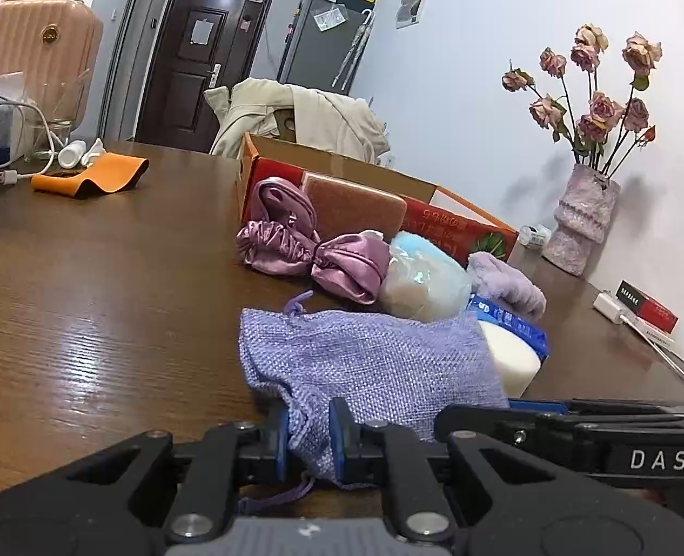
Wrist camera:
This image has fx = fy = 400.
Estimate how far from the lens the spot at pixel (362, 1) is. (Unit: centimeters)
~264.8 cm.
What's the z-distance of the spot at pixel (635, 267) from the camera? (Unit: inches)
~28.2 in.
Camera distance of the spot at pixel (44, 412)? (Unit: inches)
~4.8 in.
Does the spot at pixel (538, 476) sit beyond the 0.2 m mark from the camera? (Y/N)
N.
